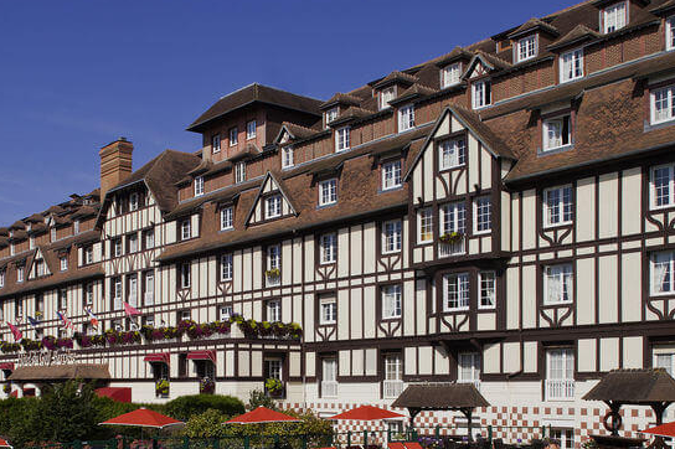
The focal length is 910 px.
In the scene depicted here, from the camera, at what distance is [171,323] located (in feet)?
145

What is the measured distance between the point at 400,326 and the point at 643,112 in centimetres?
1109

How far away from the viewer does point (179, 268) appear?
145ft

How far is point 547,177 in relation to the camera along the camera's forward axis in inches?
1135

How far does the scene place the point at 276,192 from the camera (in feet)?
128

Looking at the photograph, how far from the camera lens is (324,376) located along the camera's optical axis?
36.6 m

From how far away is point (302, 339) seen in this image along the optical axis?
37.3 m

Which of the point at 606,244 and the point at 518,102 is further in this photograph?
the point at 518,102

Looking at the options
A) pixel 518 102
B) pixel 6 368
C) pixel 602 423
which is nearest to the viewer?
pixel 602 423

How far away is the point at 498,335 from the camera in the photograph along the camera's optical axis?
2965cm

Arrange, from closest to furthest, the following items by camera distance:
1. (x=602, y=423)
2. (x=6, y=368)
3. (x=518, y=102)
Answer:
(x=602, y=423) < (x=518, y=102) < (x=6, y=368)

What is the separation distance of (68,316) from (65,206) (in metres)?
10.7

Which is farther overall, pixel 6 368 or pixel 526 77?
pixel 6 368

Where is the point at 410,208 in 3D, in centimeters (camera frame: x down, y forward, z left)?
(-53, 3234, -252)

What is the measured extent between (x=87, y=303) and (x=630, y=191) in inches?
1363

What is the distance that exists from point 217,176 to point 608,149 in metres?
22.7

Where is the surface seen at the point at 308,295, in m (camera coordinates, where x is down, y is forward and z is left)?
(2.93, 37.07, 1.21)

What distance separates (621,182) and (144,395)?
82.0 ft

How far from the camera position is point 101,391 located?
4300 cm

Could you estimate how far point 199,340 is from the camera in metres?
39.0

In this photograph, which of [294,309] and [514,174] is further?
[294,309]

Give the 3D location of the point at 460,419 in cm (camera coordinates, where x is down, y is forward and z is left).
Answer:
(665, 3102, -417)

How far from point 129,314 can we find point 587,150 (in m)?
27.4
